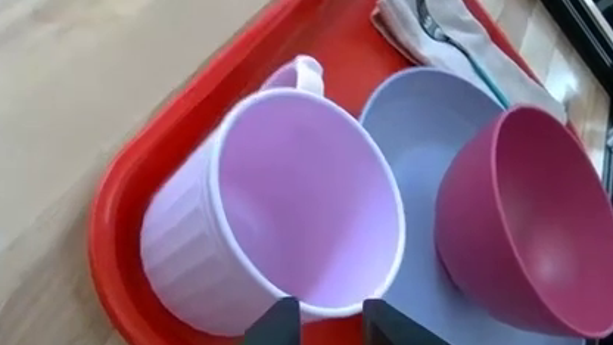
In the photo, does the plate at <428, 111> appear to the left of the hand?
no
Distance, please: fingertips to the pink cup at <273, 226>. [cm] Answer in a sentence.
The distance from the fingertips to the pink cup at <273, 226> is 14.5 cm.
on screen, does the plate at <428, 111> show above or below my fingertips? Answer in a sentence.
In the photo, the plate at <428, 111> is above the fingertips.
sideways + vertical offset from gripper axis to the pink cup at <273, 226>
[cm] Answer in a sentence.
Aligning the claw with the pink cup at <273, 226> in the gripper's own frame takes 2.2 cm to the left and 2.3 cm down.
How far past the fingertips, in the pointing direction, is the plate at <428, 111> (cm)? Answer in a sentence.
The forward distance from the fingertips along the gripper's pointing direction to the plate at <428, 111> is 27.5 cm.
